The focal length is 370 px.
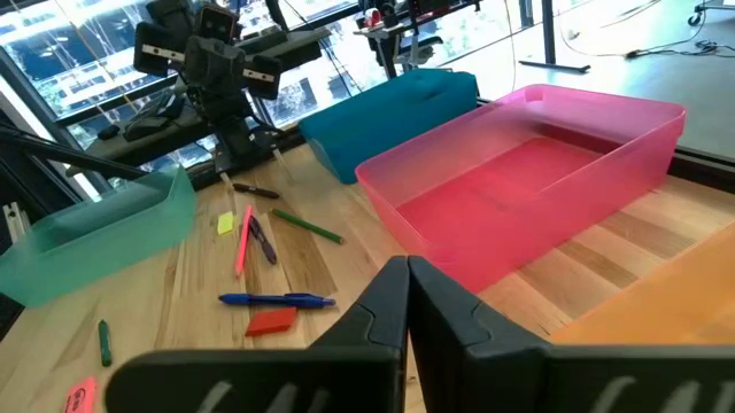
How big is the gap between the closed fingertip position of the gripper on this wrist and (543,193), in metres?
0.20

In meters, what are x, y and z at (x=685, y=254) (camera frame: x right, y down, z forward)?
(0.159, 0.024, 0.190)

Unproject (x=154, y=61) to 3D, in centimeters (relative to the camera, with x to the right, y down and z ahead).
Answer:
(-28.5, -19.0, 47.8)

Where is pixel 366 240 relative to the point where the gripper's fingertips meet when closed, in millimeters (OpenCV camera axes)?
(-19, 17, 300)

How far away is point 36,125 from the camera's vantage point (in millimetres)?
2795

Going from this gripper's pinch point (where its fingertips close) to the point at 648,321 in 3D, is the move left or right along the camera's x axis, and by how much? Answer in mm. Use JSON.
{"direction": "right", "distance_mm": 135}

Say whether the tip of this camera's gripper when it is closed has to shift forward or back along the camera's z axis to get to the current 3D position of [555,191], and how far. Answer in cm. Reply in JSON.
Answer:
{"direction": "forward", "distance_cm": 16.7}

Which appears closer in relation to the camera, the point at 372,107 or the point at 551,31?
the point at 372,107

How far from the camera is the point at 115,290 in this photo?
0.48 meters

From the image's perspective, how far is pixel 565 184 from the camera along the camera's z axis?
0.28 meters

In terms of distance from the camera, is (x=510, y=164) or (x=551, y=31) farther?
(x=551, y=31)

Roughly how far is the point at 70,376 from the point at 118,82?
3.51 m

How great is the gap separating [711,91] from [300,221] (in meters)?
2.78

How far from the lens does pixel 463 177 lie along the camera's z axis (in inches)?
17.94

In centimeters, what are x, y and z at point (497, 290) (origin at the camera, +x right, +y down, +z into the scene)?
(9.8, 6.6, 29.8)

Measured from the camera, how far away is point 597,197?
1.002 ft

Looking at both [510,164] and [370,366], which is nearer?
[370,366]

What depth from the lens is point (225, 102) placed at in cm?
65.4

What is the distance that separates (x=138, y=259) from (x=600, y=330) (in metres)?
0.57

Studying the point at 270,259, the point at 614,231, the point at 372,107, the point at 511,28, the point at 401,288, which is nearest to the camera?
the point at 401,288

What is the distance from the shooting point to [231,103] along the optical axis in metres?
0.66

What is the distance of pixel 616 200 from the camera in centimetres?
31.9

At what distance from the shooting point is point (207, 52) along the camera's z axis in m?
0.48

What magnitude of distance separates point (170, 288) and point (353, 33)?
3183 millimetres

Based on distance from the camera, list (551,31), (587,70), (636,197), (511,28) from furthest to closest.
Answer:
(511,28) > (551,31) > (587,70) > (636,197)

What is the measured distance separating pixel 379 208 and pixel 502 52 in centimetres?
386.6

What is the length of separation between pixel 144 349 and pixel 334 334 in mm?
397
